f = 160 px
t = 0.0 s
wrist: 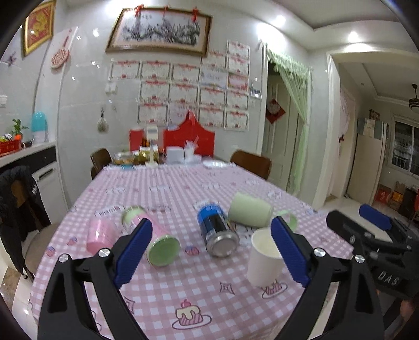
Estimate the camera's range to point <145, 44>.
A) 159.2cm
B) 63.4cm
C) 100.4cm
C) 100.4cm
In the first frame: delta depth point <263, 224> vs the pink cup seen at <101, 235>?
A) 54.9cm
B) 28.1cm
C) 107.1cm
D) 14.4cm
D) 14.4cm
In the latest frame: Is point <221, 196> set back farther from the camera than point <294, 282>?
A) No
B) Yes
B) Yes
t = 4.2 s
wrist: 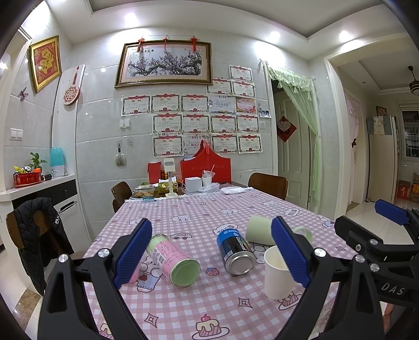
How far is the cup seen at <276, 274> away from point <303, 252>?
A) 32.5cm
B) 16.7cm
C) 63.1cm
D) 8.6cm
B) 16.7cm
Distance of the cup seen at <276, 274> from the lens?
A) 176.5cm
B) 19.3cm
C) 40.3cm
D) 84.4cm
B) 19.3cm
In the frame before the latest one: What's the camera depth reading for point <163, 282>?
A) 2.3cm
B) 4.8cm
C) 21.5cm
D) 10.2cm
C) 21.5cm
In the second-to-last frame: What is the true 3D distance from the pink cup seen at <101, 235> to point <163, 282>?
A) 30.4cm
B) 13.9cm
B) 13.9cm
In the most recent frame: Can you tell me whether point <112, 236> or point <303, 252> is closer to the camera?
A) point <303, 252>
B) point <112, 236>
A) point <303, 252>
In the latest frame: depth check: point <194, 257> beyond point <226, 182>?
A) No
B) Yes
A) No
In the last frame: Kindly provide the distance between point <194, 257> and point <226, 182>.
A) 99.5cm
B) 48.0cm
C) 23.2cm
A) 99.5cm
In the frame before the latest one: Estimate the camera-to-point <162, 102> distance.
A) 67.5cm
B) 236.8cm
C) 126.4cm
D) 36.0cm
C) 126.4cm
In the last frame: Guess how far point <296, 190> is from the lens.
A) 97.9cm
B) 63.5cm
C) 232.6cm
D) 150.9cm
C) 232.6cm
